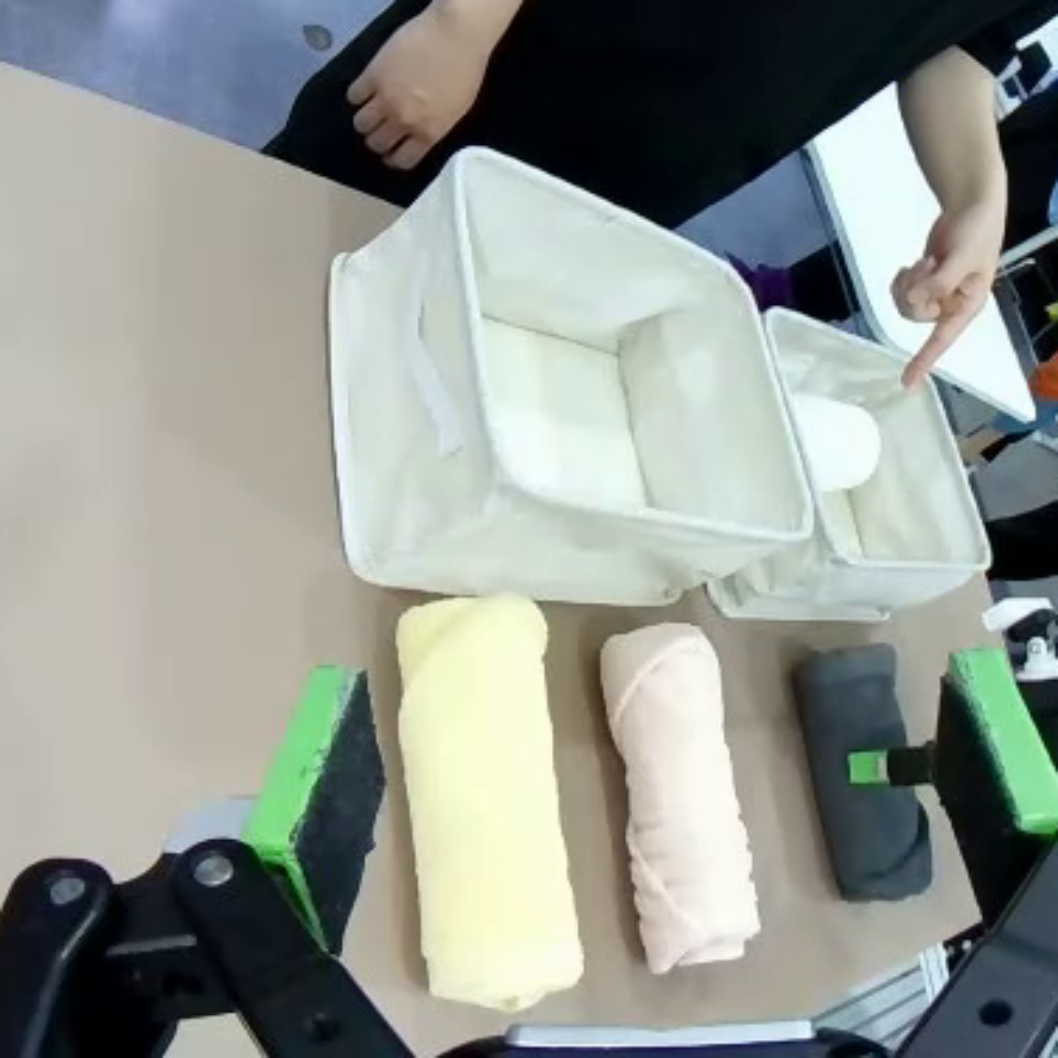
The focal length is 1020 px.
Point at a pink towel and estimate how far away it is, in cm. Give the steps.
Pixel: (660, 672)
Endpoints: (629, 803), (734, 787)
Size in pixels = √((734 - 629)² + (803 - 787)²) = 106 px
Physical size ≈ 6.5 cm
Distance = focal length · physical size / size in pixels = 1020 · 6.5 / 106 = 62.5 cm
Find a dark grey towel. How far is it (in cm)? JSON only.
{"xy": [879, 846], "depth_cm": 70.1}
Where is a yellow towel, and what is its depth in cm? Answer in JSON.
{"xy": [498, 910], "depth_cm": 43.8}
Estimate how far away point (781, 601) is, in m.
0.784
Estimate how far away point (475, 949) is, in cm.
43.0
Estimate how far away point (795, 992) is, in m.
0.645
